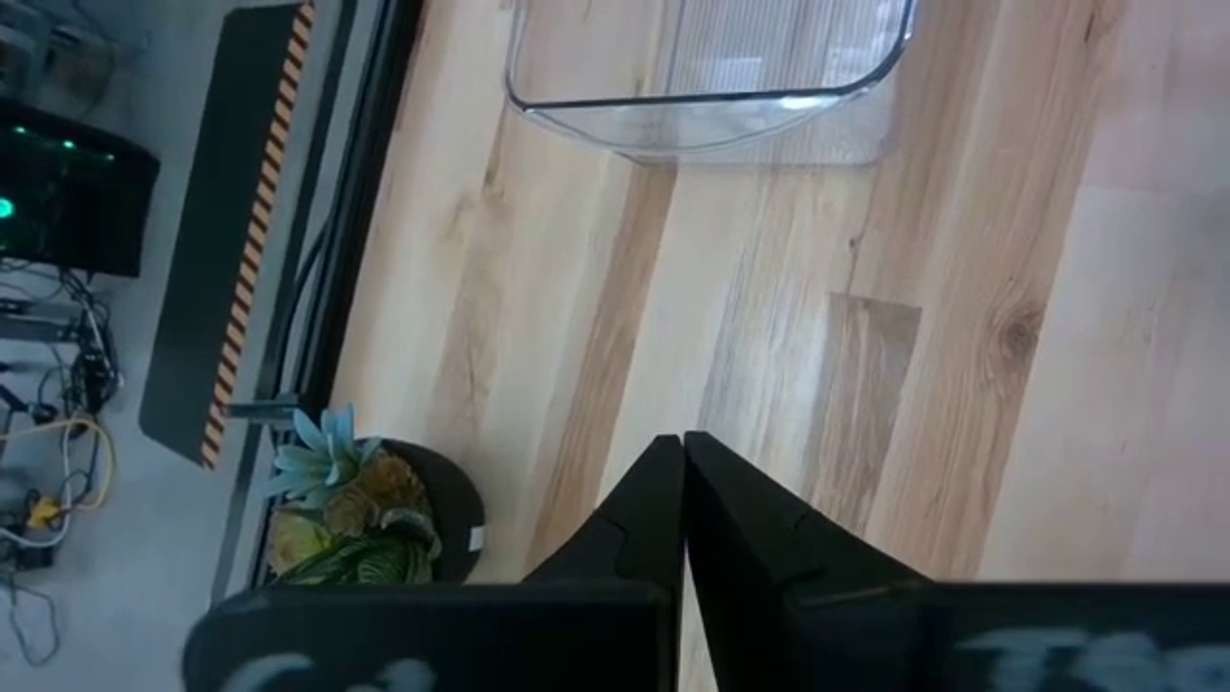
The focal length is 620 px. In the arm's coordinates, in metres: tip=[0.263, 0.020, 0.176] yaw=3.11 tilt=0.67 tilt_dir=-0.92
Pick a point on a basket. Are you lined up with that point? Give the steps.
Basket: at (712, 77)
Going straight down, the gripper lands at: (838, 452)
Gap right in the picture ≈ -0.051 m
Gap up in the picture ≈ 0.193 m
Picture right, in the arm's axes = (cos(yaw), sin(yaw)) = (cos(3.11), sin(3.11)) = (-1.000, 0.032)
Picture up, in the arm's axes = (-sin(yaw), cos(yaw)) = (-0.032, -1.000)
Move = gap right · picture right + gap up · picture up = -0.051 · (-1.000, 0.032) + 0.193 · (-0.032, -1.000) = (0.045, -0.195) m
Goal = tip + move = (0.263, 0.020) + (0.045, -0.195) = (0.308, -0.175) m
Distance to move = √(0.045² + (-0.195)²) = 0.200 m
Lined up (within 0.02 m)? 0.200 ≥ 0.02, so no
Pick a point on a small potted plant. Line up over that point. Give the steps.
Small potted plant: at (356, 510)
Going straight down, the gripper lands at: (838, 452)
Gap right in the picture ≈ -0.196 m
Gap up in the picture ≈ -0.025 m
Picture right, in the arm's axes = (cos(yaw), sin(yaw)) = (cos(3.11), sin(3.11)) = (-1.000, 0.032)
Picture up, in the arm's axes = (-sin(yaw), cos(yaw)) = (-0.032, -1.000)
Move = gap right · picture right + gap up · picture up = -0.196 · (-1.000, 0.032) + (-0.025) · (-0.032, -1.000) = (0.197, 0.019) m
Goal = tip + move = (0.263, 0.020) + (0.197, 0.019) = (0.460, 0.039) m
Distance to move = √(0.197² + 0.019²) = 0.198 m
Lined up before moving (within 0.02 m)? 0.198 ≥ 0.02, so no
